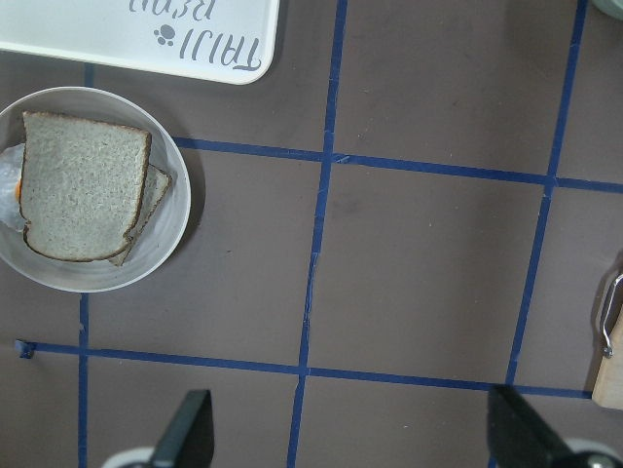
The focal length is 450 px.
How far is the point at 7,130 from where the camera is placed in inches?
17.13

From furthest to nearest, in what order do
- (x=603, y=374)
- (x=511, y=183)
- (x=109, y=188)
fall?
1. (x=603, y=374)
2. (x=511, y=183)
3. (x=109, y=188)

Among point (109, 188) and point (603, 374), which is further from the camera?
point (603, 374)

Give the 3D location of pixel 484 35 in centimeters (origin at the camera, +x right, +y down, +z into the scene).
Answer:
(17.0, -19.7, 44.9)

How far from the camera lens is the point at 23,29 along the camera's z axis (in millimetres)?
441

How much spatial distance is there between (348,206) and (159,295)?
227 millimetres

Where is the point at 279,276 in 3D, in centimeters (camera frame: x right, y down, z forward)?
(-3.7, 4.6, 49.2)

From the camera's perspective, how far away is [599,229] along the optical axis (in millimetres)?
488

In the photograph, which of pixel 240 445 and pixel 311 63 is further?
pixel 240 445

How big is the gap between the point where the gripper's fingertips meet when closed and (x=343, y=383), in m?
0.374

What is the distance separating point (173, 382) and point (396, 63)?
41.9 cm

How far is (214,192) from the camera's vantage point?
474 millimetres

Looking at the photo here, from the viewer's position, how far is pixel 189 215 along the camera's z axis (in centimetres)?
48.0

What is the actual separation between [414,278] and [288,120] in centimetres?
21.5

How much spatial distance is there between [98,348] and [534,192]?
1.652ft

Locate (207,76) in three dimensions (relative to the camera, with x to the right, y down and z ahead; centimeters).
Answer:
(-10.4, -15.5, 44.6)

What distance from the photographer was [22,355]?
499mm

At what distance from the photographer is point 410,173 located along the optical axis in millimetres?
473

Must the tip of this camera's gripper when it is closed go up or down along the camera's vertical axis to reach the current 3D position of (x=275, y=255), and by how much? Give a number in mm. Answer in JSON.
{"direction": "up", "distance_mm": 34}

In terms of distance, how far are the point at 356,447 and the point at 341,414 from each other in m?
0.046

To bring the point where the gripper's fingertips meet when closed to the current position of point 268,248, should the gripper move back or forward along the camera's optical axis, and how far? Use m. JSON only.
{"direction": "forward", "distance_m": 0.326}

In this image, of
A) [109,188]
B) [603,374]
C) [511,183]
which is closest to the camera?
[109,188]

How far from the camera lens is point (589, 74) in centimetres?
45.7

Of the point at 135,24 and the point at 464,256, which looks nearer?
the point at 135,24

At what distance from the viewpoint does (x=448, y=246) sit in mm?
488

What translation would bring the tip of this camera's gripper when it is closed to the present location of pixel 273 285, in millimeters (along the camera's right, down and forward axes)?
(-56, -2, 333)

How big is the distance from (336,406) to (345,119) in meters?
0.320
